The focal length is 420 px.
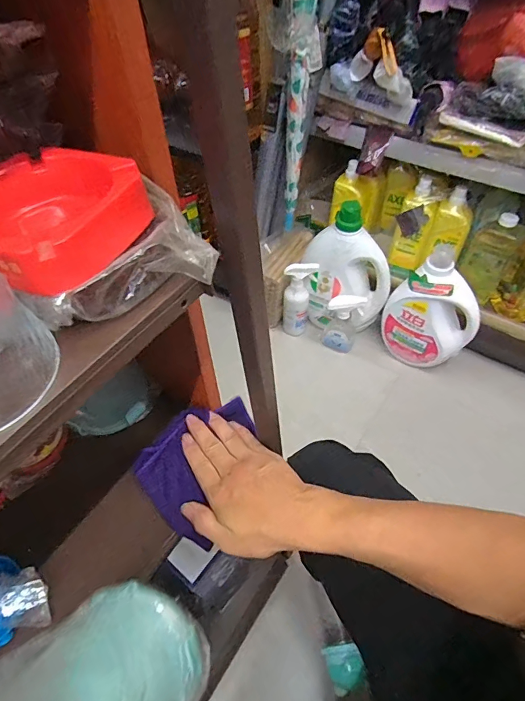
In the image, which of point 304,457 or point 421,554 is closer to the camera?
point 421,554

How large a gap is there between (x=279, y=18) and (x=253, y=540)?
94.8cm

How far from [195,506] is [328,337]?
837 millimetres

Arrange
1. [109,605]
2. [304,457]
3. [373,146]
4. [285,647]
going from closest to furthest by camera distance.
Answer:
[109,605] → [304,457] → [285,647] → [373,146]

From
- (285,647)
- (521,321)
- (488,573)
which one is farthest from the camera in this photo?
(521,321)

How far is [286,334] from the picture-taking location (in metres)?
1.221

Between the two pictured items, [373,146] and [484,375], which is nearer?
[373,146]

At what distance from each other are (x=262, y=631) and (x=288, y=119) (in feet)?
3.457

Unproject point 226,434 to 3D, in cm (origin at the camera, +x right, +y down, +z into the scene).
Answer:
(-4.2, 9.7, 48.2)

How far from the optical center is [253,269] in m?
1.118

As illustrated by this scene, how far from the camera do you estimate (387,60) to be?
2.548 feet

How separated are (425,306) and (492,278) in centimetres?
22.1

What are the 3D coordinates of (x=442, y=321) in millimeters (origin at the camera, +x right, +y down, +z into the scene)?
(446, -73, 1035)

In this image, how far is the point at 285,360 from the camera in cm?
115.2

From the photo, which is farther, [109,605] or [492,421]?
[492,421]

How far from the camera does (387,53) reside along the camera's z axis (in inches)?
30.29

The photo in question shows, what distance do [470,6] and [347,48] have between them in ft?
0.721

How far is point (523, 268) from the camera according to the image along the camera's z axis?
3.293ft

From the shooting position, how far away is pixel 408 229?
107.4 cm

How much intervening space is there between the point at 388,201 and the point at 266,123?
45.1 cm

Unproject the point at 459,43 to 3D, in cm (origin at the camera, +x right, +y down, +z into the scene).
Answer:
(37.0, -57.6, 78.5)

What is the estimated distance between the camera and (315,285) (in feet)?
3.688

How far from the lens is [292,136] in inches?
37.48
